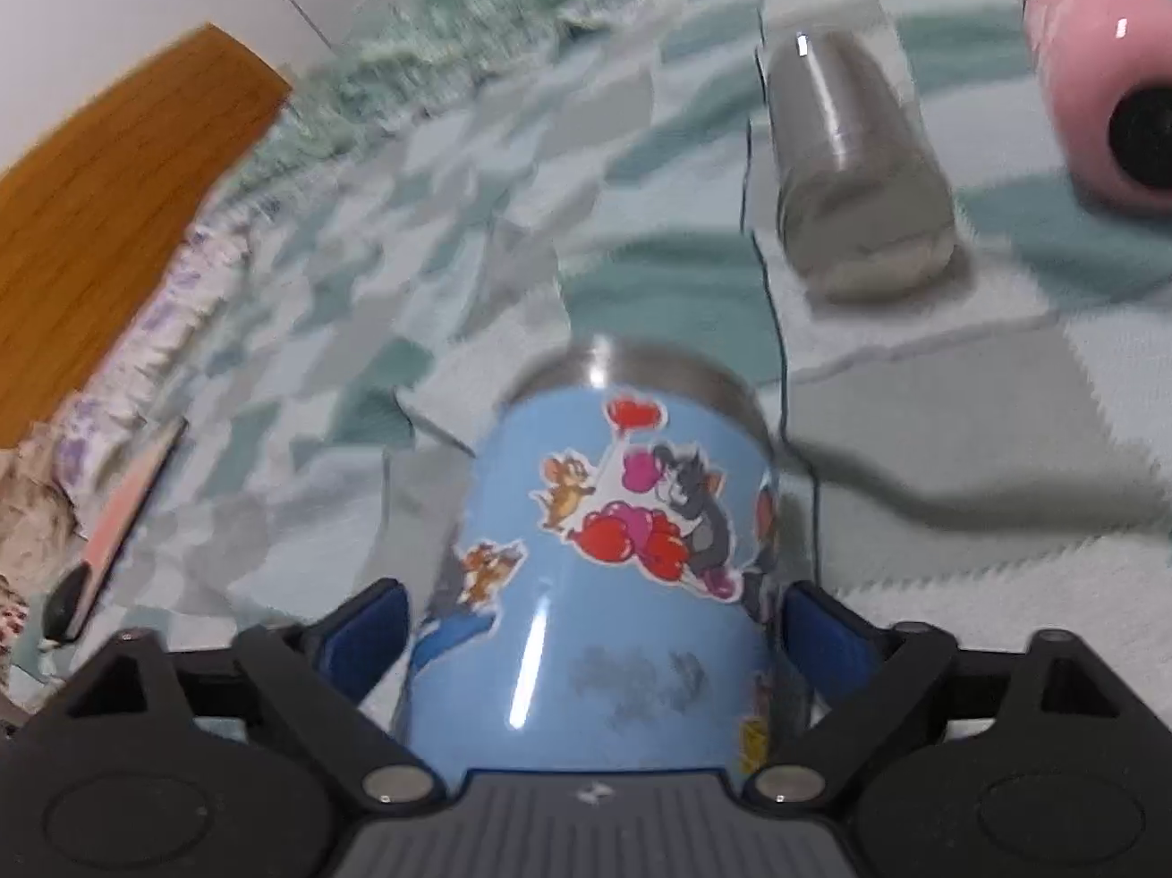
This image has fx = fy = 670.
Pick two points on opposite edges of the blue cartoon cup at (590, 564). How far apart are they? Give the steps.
Physical size ≈ 6.0 cm
Edges: (447, 560), (771, 570)
Apparent size = √((771 - 447)² + (570 - 560)²) = 324 px
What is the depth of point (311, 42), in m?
1.980
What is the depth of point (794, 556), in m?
0.180
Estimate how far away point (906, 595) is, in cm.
15.5
